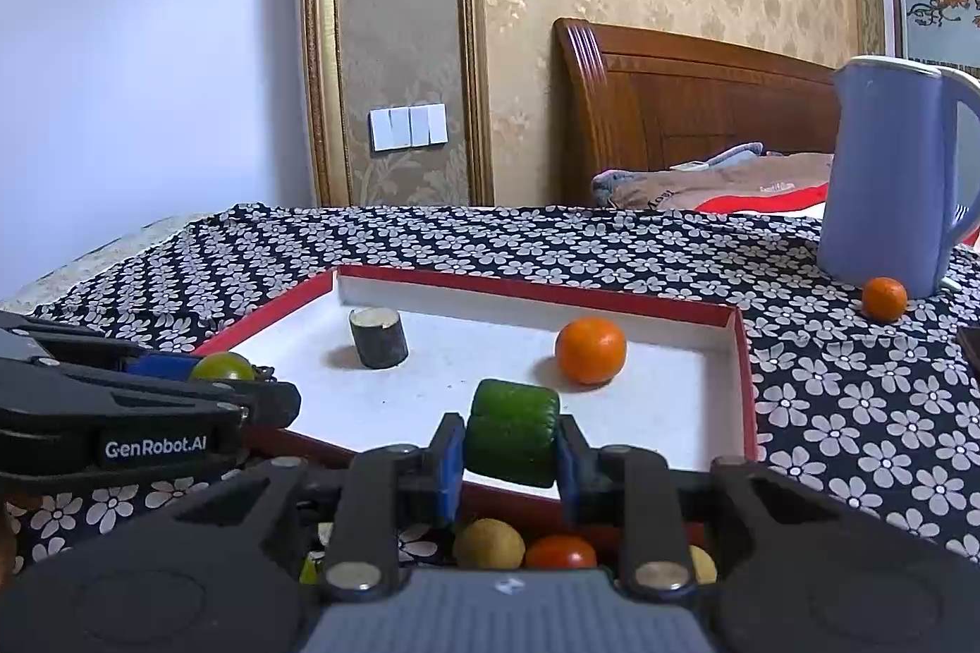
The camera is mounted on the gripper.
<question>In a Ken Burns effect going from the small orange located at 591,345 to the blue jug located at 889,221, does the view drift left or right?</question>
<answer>right</answer>
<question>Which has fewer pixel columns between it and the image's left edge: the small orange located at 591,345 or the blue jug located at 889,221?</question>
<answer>the small orange</answer>
